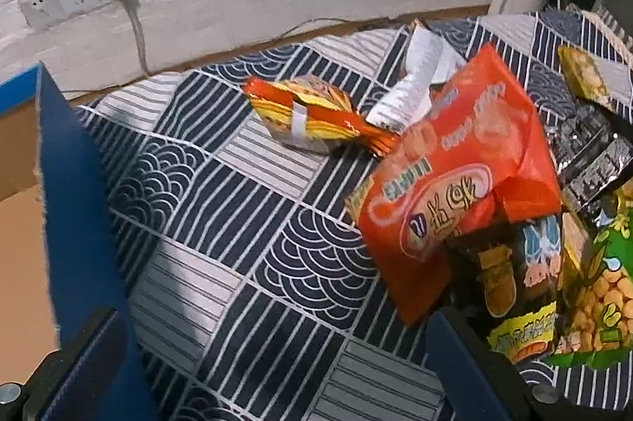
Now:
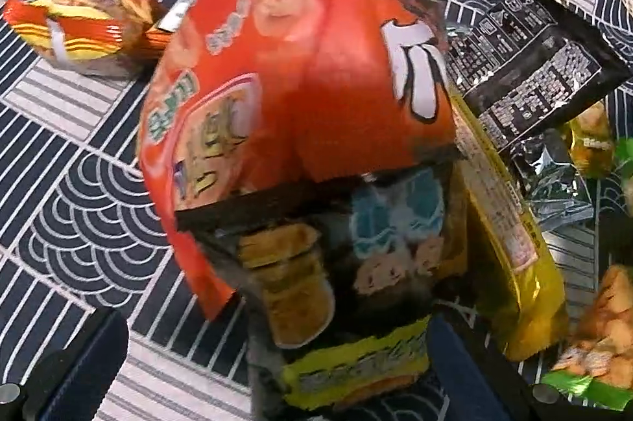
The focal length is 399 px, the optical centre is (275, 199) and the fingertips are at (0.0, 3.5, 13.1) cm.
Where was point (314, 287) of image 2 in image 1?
[508, 281]
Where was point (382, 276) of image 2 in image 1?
[536, 277]
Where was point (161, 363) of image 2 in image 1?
[375, 358]
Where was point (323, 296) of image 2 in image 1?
[512, 286]
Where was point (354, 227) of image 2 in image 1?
[526, 248]
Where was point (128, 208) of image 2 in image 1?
[342, 250]
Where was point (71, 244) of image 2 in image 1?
[300, 274]
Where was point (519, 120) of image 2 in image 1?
[587, 191]
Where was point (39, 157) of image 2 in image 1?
[262, 206]
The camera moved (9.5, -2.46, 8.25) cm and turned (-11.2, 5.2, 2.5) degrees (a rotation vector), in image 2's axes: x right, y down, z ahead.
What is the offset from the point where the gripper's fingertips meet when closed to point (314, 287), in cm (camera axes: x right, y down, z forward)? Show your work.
Same point in image 1: (508, 281)
Lens distortion: too large to triangulate
Depth by eye ≈ 11.3 cm
Right of the camera = (x − centre x) × depth / focal length = (314 − 275) × 11.3 / 399 = 1.1 cm
Down from the camera = (y − centre y) × depth / focal length = (287 − 199) × 11.3 / 399 = 2.5 cm
Offset = (right, down, depth) − fingertips = (1.1, 2.5, 11.3) − (0.0, 3.5, 13.1) = (1.1, -1.0, -1.8) cm
If I closed now, would that point be between the fingertips? maybe
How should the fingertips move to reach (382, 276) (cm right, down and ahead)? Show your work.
Same point in image 1: (536, 277)
Lens distortion: too large to triangulate
Depth by eye ≈ 11.9 cm
Right of the camera ≈ 3.3 cm
Down from the camera ≈ 2.4 cm
Offset = (right, down, depth) − fingertips = (3.3, 2.4, 11.9) − (0.0, 3.5, 13.1) = (3.3, -1.1, -1.2) cm
If I closed now, would that point be between the fingertips? maybe
